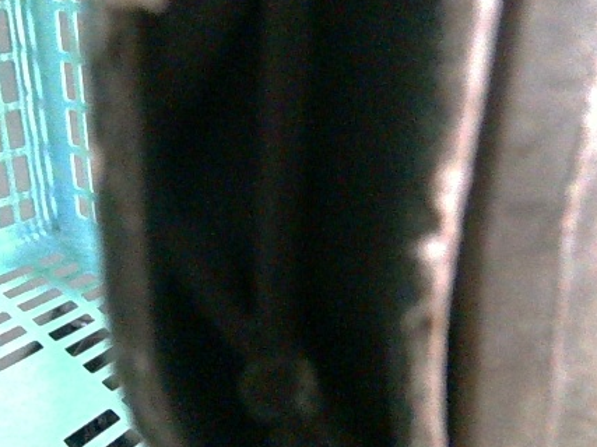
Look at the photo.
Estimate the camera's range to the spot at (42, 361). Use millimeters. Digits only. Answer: 259
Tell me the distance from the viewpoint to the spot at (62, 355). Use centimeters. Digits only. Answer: 26.7
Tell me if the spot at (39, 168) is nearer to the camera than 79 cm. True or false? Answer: true
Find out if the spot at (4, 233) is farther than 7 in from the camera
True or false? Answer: true
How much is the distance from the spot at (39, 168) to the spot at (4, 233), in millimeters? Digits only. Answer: 43
